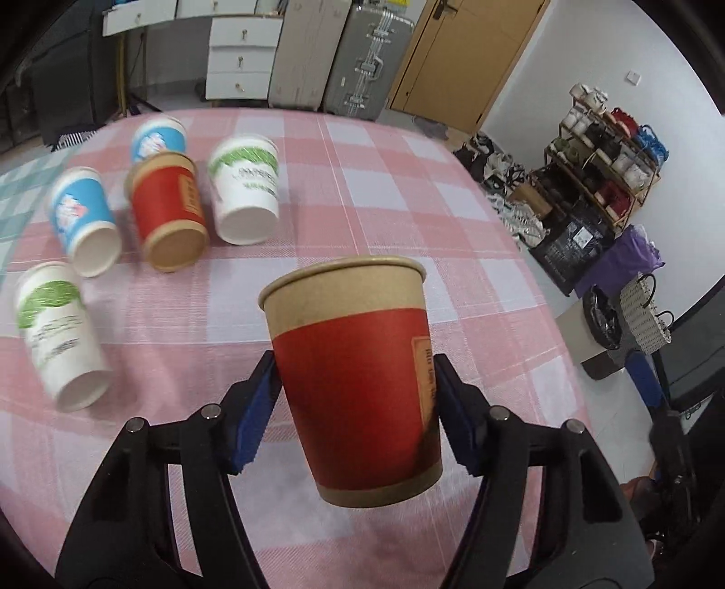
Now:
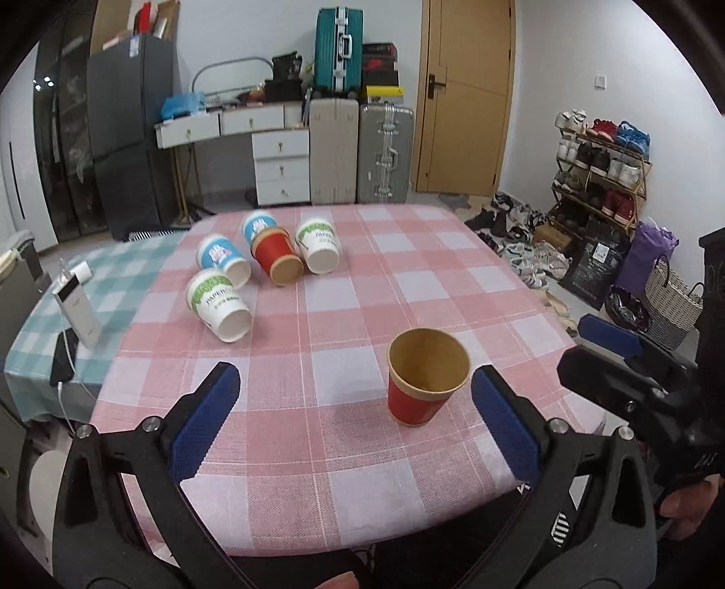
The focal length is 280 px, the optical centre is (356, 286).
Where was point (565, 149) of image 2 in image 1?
[574, 120]
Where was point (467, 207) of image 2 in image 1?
[444, 138]
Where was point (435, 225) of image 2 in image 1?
[434, 169]
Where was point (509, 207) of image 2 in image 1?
[488, 151]
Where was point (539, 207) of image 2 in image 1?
[523, 162]
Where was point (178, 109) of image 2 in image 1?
out of view
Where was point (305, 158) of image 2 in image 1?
[271, 51]
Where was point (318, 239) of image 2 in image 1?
[243, 182]
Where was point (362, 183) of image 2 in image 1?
[333, 88]
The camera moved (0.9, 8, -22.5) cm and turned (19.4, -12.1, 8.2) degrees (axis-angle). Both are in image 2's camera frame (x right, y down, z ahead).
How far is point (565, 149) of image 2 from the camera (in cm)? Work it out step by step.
In image 1: (574, 120)
Lens distortion: too large to triangulate
Depth by eye ≈ 134.4 cm
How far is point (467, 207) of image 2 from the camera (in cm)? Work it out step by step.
In image 1: (444, 138)
Lens distortion: too large to triangulate
Depth by eye ≈ 227.8 cm
